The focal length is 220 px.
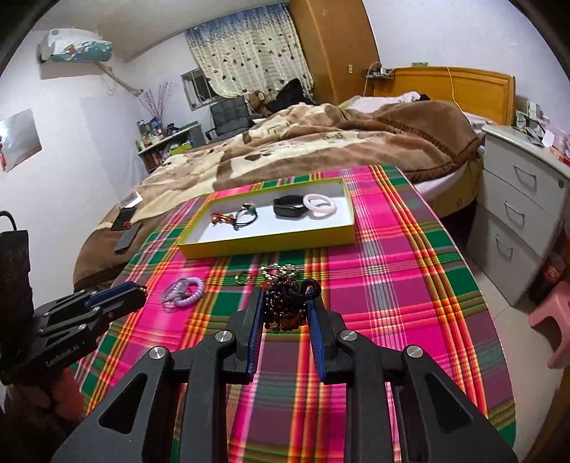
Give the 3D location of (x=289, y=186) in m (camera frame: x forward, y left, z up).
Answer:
(0.411, -0.011, 0.101)

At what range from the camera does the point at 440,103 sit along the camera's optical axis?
571 millimetres

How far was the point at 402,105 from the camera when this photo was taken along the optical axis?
76.8 centimetres

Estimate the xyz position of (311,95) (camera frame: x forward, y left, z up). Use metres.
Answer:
(2.262, -0.344, 1.750)

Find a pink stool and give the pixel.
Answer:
[552,313]

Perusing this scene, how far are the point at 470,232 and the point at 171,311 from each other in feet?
3.506

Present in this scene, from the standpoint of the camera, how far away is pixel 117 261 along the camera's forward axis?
570mm

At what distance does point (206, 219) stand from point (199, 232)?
3.8 centimetres

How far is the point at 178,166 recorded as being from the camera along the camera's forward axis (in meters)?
1.227

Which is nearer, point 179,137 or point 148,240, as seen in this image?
point 148,240

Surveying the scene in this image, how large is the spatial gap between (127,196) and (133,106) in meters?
2.120

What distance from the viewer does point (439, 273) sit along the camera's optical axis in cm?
20.9

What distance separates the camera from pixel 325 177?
0.475m

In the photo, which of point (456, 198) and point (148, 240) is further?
point (456, 198)

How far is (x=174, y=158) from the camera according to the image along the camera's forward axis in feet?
4.723

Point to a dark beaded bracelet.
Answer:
(285, 306)

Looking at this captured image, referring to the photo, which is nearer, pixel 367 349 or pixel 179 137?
pixel 367 349

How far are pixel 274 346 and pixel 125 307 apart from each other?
0.474 feet

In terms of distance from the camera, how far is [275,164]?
78.0cm
